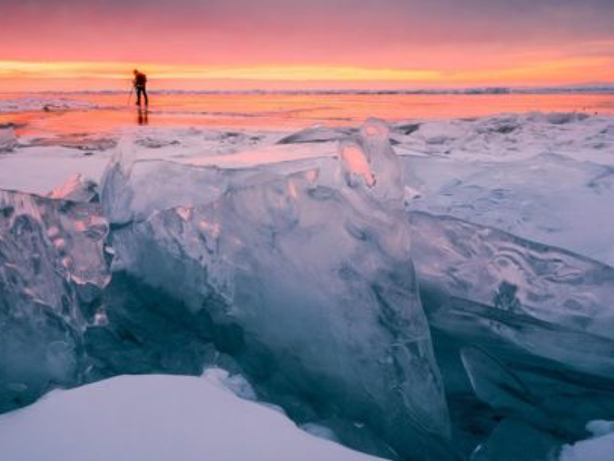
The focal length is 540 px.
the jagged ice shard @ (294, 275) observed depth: 1473 millimetres
